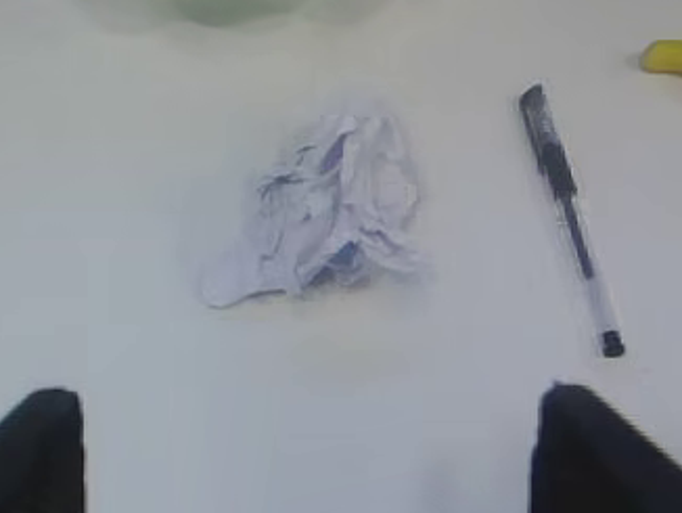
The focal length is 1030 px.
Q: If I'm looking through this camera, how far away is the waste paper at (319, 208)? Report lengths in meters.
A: Approx. 0.431 m
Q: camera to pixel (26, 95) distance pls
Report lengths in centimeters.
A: Approx. 49.0 cm
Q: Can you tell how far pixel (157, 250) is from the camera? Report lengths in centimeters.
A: Approx. 44.7 cm
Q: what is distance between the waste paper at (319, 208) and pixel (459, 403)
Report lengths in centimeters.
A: Approx. 9.7 cm
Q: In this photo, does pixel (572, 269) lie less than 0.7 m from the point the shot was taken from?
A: Yes
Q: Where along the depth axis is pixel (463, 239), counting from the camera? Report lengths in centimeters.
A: Approx. 46.4 cm
